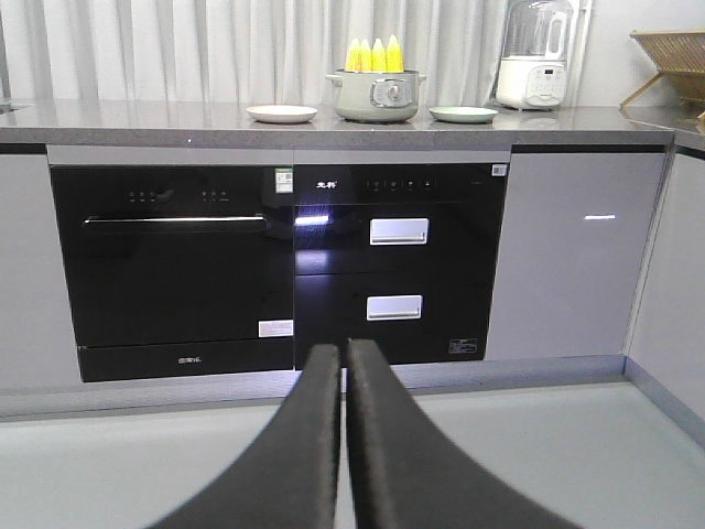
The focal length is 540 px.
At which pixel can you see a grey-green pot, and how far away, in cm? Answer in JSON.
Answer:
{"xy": [373, 99], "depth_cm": 145.7}

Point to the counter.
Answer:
(133, 118)

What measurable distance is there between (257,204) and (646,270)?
3.849 feet

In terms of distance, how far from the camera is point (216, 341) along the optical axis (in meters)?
1.551

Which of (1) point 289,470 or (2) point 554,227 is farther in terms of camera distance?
(2) point 554,227

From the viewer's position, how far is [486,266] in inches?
62.72

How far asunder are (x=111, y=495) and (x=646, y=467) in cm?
132.5

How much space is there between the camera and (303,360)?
162.2cm

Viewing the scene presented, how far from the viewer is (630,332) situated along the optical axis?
5.684 ft

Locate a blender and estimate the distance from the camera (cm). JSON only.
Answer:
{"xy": [534, 54], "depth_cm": 189.9}

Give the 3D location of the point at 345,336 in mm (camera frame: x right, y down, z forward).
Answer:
(20, 282, 1613)

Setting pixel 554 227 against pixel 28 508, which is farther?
pixel 554 227

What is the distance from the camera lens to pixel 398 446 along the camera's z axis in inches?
3.03

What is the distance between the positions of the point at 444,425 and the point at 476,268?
0.460m

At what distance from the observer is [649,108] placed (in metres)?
2.029

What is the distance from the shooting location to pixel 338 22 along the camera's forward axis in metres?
1.900

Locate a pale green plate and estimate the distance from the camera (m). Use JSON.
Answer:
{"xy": [464, 114], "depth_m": 1.524}

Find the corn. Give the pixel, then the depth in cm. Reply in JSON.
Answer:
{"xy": [367, 54], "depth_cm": 159.3}

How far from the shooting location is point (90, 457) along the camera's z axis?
1.416 meters

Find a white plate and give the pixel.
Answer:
(282,114)

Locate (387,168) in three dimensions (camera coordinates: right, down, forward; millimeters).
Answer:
(129, -194, 1444)

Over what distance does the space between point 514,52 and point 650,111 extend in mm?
520
